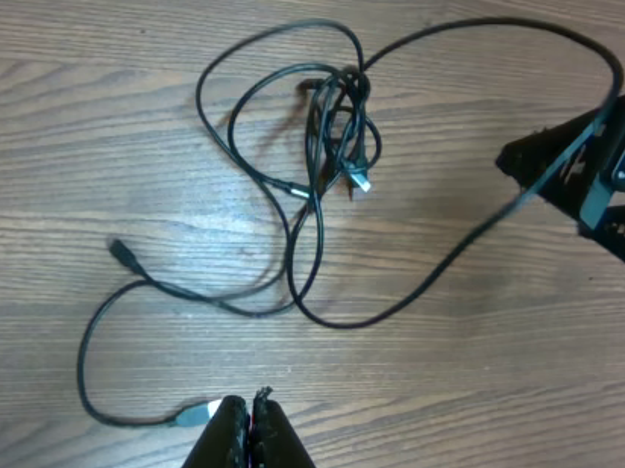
From the viewpoint of this photo, point [62, 82] is 37.6 centimeters away.
From the viewpoint of this photo, point [389, 327] is 45.6 centimeters away.
From the viewpoint of this photo, point [25, 187] is 36.2 centimeters away.
From the viewpoint of this photo, point [37, 179] is 36.5 centimeters away.
From the viewpoint of this photo, point [595, 397] is 52.5 centimeters away.
From the viewpoint of this photo, point [270, 253] is 42.4 centimeters away.
